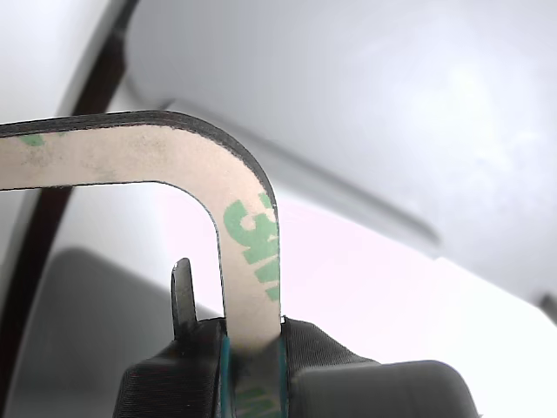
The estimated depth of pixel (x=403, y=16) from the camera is 9.9 in.
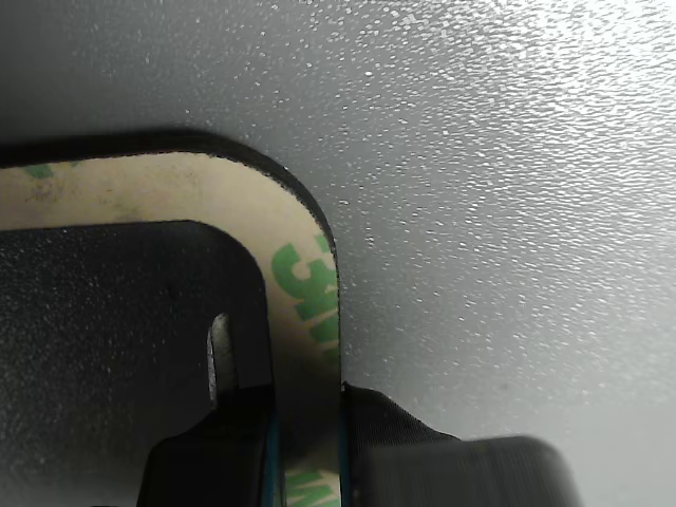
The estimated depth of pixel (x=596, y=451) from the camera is 5.9 in.
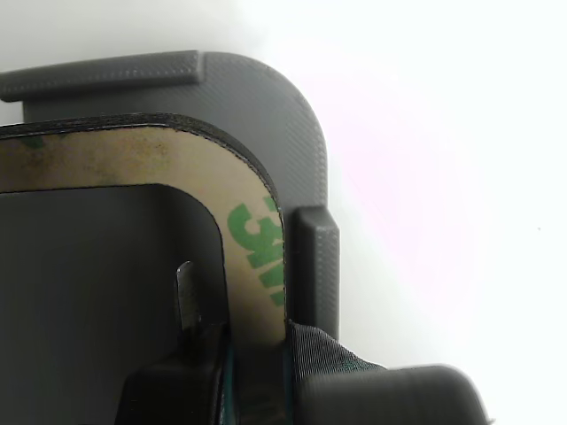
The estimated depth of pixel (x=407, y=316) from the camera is 9.3 in.
